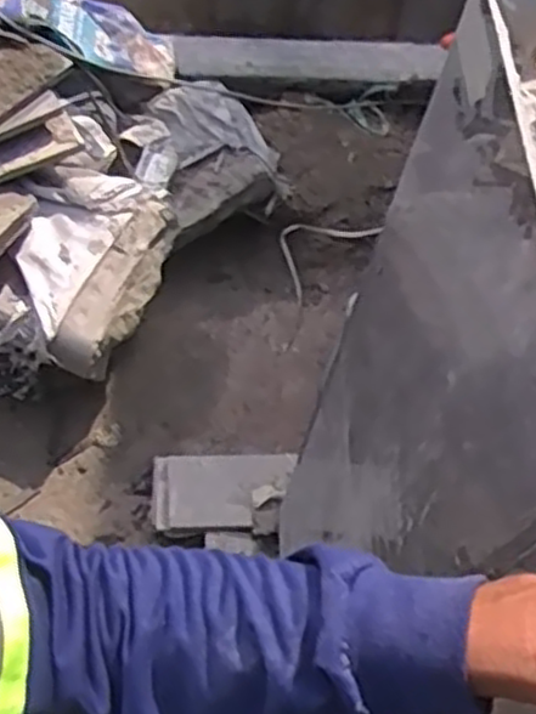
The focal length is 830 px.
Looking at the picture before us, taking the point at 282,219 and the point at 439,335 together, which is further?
the point at 282,219

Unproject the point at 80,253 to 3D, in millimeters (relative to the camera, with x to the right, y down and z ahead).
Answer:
(-350, -194, 1513)

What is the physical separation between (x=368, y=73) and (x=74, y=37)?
27.85 inches

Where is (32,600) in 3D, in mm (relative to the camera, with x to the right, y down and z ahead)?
(-108, 112, 376)

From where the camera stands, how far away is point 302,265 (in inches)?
73.05

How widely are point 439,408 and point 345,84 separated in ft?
4.818

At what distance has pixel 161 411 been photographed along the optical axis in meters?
1.709

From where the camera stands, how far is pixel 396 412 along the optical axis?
2.424ft

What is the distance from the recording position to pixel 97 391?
1625 millimetres

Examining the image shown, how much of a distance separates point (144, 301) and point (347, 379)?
67.8 cm

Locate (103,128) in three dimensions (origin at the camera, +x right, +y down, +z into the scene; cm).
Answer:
(-33.3, -46.6, 163.8)

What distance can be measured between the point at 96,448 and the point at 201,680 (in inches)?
49.97

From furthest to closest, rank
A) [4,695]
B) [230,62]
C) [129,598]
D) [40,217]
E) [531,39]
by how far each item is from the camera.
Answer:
1. [230,62]
2. [40,217]
3. [531,39]
4. [129,598]
5. [4,695]

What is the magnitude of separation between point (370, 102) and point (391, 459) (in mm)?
1384

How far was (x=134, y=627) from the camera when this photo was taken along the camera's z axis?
380mm

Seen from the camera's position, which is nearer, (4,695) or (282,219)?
(4,695)

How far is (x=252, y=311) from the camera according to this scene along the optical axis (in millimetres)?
1807

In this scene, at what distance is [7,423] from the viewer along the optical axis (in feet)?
5.282

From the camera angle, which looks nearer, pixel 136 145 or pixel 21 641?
pixel 21 641

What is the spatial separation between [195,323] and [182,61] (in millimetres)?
622

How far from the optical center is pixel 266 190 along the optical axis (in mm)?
1795

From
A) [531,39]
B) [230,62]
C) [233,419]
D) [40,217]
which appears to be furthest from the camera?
[230,62]

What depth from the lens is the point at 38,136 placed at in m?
1.485
